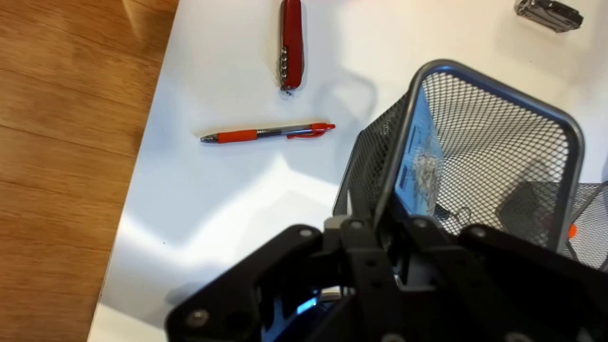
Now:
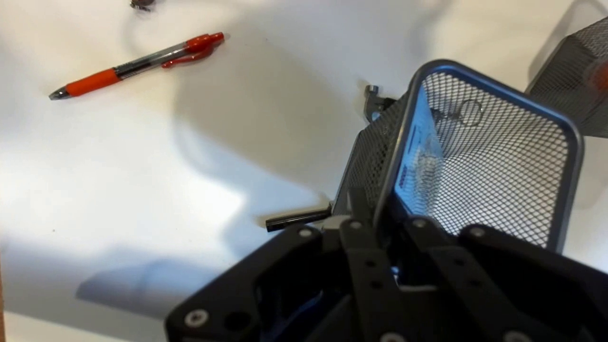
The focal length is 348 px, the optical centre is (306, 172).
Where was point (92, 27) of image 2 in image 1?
[248, 94]
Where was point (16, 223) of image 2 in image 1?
[137, 231]
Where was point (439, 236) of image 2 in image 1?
on the gripper
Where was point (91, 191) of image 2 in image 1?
[205, 217]
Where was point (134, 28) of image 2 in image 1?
[278, 105]
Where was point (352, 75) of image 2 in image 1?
hidden
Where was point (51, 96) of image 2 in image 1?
[202, 138]
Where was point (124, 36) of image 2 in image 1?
[268, 107]
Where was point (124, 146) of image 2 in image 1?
[241, 188]
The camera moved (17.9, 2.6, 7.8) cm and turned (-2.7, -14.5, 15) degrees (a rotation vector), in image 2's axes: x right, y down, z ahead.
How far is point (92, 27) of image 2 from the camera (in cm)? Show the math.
Match in image 1: (248, 94)
Lens distortion: small
Corrected for the turn = (248, 94) rotated by (2.7, 14.5, -15) degrees = (315, 84)
Disparity in x = 315 - 92 = 223 px
Pixels from centre = 315 - 306 = 9 px
Depth = (focal length * move right - pixels from centre * move ahead) / disparity = (348 * 17.9 - 9 * 7.8) / 223 = (6229.2 - 70.2) / 223 = 6159 / 223 = 27.6 cm
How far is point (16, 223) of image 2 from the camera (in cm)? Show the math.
Match in image 1: (137, 231)
Lens distortion: small
Corrected for the turn = (137, 231) rotated by (2.7, 14.5, -15) degrees = (252, 238)
Disparity in x = 252 - 16 = 236 px
Pixels from centre = 252 - 306 = -54 px
Depth = (focal length * move right - pixels from centre * move ahead) / disparity = (348 * 17.9 - (-54) * 7.8) / 236 = (6229.2 - (-421.2)) / 236 = 6650.4 / 236 = 28.2 cm
